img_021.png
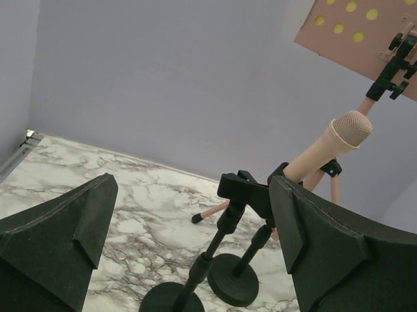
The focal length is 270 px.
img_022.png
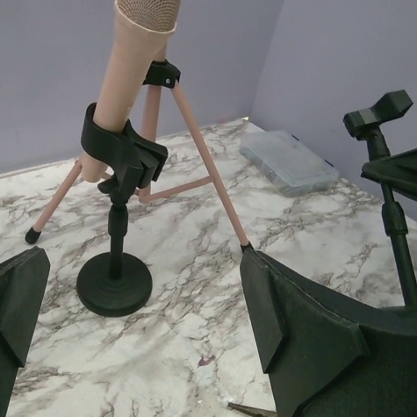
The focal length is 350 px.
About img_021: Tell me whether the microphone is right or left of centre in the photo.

right

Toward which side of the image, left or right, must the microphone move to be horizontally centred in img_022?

right

